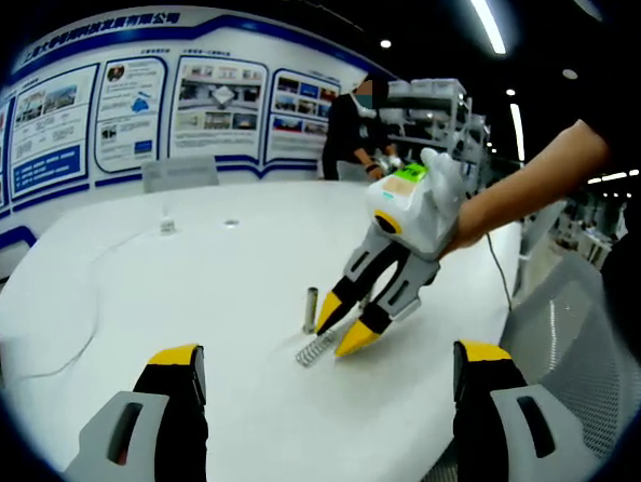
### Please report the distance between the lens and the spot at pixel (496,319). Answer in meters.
It's roughly 0.276 meters from the lens.

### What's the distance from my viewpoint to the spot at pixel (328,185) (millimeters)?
It's roughly 1298 millimeters from the lens.

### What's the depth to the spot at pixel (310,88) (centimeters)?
226.1 centimeters.

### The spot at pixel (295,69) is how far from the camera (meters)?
The depth is 2.041 meters.

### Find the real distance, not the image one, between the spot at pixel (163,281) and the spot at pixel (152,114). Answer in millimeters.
That's roughly 2026 millimeters.

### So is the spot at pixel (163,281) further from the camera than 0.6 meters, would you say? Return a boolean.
false

